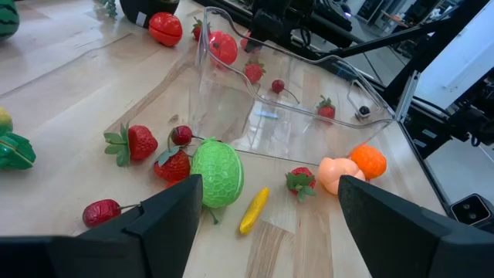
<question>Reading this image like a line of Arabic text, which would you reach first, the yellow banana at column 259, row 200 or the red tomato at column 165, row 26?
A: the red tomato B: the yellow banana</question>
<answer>B</answer>
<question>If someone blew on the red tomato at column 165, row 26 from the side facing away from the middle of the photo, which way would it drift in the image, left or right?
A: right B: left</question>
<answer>A</answer>
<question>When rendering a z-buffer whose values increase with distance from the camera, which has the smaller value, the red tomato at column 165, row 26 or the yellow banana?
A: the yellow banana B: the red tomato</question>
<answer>A</answer>
